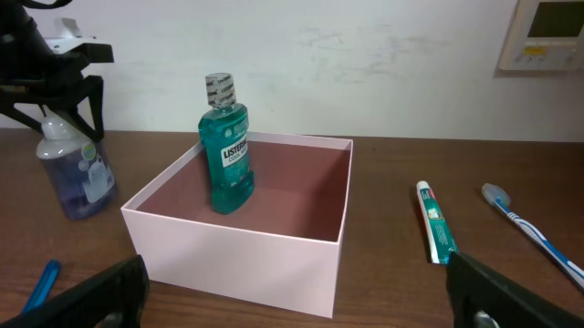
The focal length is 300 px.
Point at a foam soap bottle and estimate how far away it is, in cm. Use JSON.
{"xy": [74, 159], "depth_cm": 36.2}
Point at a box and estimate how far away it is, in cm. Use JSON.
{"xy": [256, 255], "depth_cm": 24.1}
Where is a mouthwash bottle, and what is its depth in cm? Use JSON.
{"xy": [224, 123], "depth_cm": 33.7}
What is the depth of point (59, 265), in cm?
31.5
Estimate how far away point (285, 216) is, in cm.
39.3
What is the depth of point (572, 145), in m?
0.580
